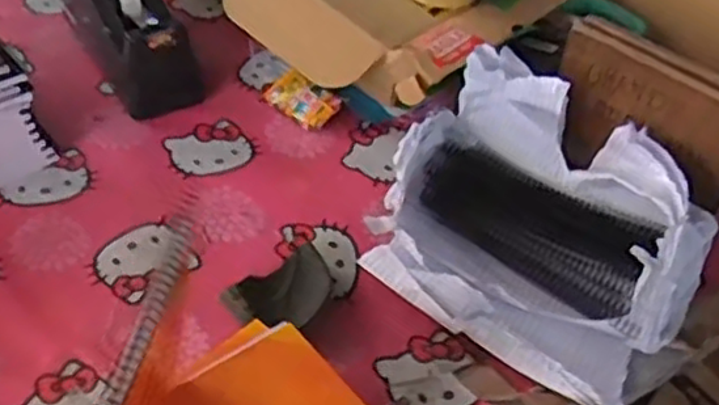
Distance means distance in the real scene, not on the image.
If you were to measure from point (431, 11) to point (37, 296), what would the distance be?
0.481m

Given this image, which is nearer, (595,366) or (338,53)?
(595,366)

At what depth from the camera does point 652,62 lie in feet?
2.408

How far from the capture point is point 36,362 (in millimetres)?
598

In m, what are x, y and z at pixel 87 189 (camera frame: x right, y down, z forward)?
(-0.246, -0.011, 0.729)

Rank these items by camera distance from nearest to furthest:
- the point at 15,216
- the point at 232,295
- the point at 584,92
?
the point at 232,295, the point at 15,216, the point at 584,92

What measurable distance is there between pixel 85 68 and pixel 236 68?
0.513 ft

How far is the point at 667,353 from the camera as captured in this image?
65.0cm

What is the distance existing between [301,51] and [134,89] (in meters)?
0.174

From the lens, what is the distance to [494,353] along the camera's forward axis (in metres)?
0.625

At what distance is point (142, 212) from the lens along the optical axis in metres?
0.708

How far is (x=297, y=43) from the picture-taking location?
84.0 cm

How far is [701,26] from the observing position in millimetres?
940

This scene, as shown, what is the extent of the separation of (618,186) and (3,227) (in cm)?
53.6

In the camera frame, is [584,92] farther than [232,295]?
Yes

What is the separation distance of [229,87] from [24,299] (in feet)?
1.042

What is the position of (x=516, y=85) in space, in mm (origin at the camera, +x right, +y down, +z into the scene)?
(140, -102, 735)

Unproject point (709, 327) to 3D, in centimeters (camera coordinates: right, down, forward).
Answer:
(29.8, 10.7, 68.7)

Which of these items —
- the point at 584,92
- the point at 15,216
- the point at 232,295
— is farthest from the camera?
the point at 584,92

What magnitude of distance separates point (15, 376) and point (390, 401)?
0.282 m

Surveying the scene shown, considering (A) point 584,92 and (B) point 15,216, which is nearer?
(B) point 15,216

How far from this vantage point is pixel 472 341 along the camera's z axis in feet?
2.079

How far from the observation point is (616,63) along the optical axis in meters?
0.736
